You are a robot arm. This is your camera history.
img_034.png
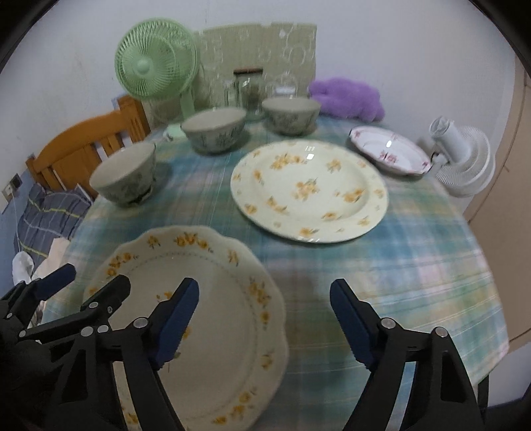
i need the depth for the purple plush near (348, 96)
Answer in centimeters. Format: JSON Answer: {"value_cm": 42.8}
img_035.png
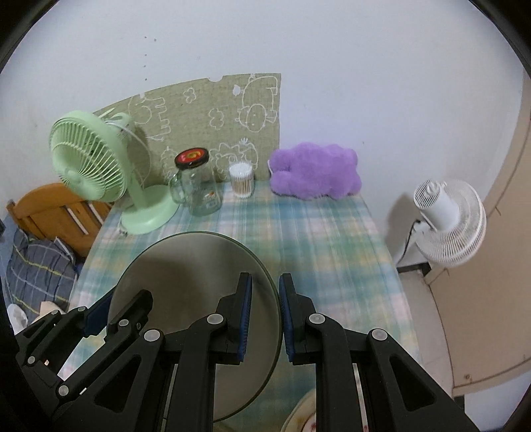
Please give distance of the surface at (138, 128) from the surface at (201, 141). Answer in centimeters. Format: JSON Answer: {"value_cm": 17.7}
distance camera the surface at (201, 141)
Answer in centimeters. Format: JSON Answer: {"value_cm": 45.5}
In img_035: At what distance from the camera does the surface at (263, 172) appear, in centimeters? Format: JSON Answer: {"value_cm": 52.9}
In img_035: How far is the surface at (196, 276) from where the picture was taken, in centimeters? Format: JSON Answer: {"value_cm": 14.7}
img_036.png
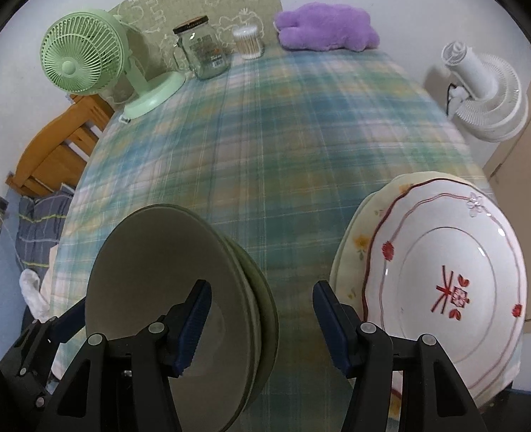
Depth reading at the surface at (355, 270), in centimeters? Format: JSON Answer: {"value_cm": 13.0}
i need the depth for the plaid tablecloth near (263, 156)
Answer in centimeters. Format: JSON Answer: {"value_cm": 24.5}
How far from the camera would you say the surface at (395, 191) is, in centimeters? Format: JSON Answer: {"value_cm": 14.8}
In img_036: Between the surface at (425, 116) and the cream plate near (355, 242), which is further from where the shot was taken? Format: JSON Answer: {"value": "surface at (425, 116)"}
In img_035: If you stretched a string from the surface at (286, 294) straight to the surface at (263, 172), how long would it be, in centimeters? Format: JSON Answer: {"value_cm": 46.6}
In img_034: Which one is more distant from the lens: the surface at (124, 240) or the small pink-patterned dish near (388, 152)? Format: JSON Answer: {"value": "small pink-patterned dish near (388, 152)"}
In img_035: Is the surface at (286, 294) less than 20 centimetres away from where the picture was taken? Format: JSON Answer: {"value": true}
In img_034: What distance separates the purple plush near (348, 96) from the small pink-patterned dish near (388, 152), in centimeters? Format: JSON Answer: {"value_cm": 21.4}
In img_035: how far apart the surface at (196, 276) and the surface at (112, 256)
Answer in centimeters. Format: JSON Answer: {"value_cm": 37.5}
